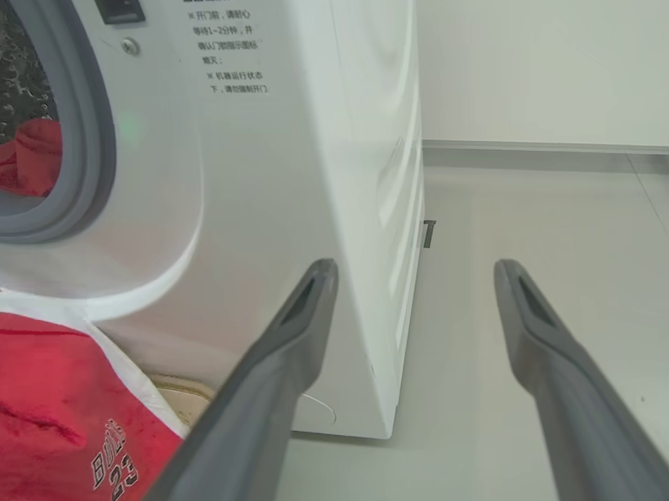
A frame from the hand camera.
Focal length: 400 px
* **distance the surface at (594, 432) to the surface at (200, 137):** 23.2 cm
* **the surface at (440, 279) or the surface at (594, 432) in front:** the surface at (594, 432)
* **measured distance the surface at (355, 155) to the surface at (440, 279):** 43.5 cm
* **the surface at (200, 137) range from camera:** 23.7 cm
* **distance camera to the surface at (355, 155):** 28.4 cm
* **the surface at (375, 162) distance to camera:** 34.8 cm
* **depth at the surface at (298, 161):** 23.2 cm
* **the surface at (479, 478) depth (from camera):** 41.8 cm
